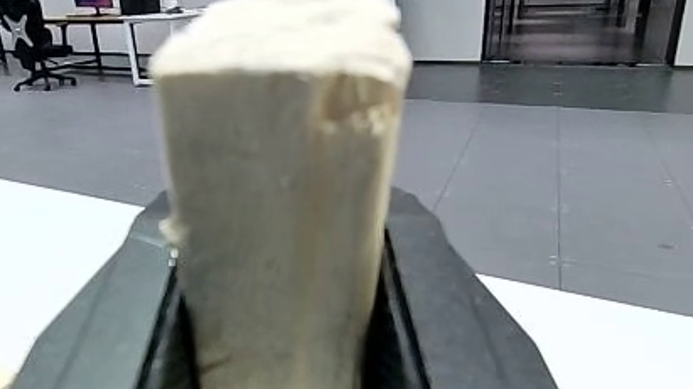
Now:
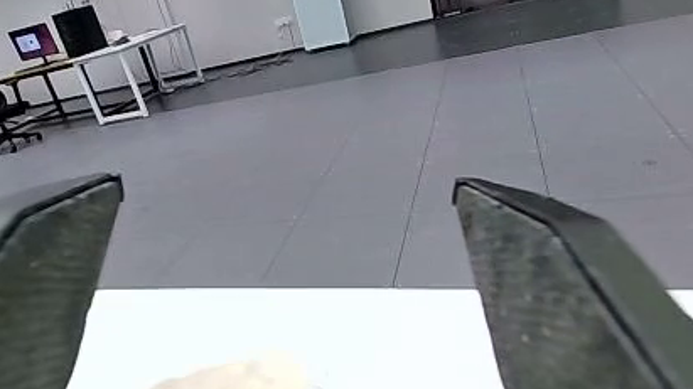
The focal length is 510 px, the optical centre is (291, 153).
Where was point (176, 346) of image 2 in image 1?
hidden
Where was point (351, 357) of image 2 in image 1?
hidden
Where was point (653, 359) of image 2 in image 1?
on the gripper
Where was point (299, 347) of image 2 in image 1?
hidden
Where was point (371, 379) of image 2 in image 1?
hidden
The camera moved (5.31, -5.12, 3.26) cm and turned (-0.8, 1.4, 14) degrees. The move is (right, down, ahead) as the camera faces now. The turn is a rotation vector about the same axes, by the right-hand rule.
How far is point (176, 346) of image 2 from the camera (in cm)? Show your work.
In image 1: hidden, so can't triangulate
Depth ≈ 45.2 cm
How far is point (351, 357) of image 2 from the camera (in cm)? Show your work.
In image 1: hidden, so can't triangulate
Depth ≈ 38.4 cm
